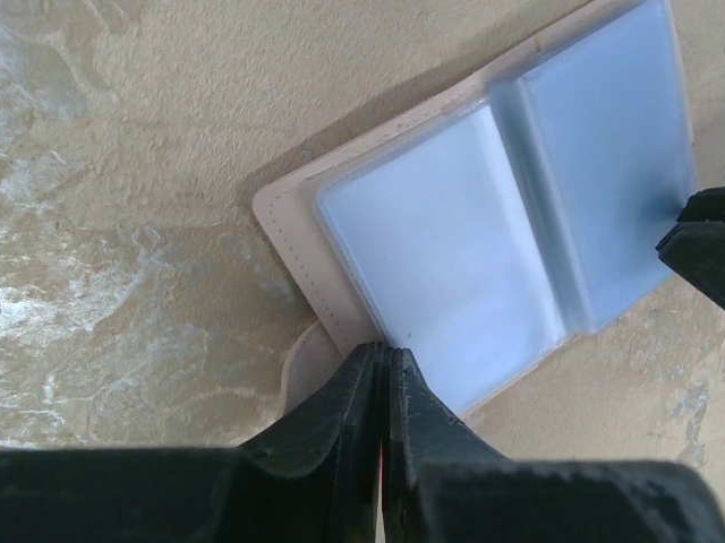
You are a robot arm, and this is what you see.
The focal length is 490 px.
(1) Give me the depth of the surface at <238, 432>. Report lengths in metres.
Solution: Approximately 0.146 metres
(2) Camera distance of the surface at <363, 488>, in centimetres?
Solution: Approximately 9.8 centimetres
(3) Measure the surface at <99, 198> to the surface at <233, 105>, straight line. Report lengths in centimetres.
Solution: Approximately 3.9 centimetres
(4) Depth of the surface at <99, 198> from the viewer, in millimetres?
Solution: Approximately 120 millimetres
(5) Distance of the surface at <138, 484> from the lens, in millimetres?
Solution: Approximately 33 millimetres
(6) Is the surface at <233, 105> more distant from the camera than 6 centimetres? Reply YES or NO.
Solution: YES
